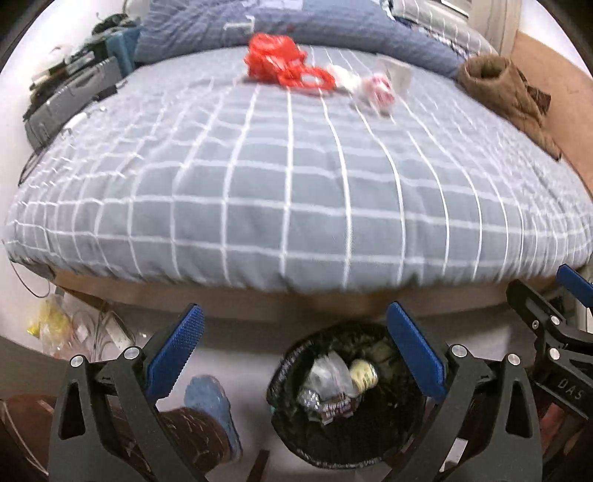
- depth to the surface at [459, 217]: 0.172 meters
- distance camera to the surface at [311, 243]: 0.172 meters
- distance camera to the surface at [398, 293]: 0.255 meters
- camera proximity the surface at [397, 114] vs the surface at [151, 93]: the surface at [397, 114]
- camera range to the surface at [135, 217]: 0.170 meters
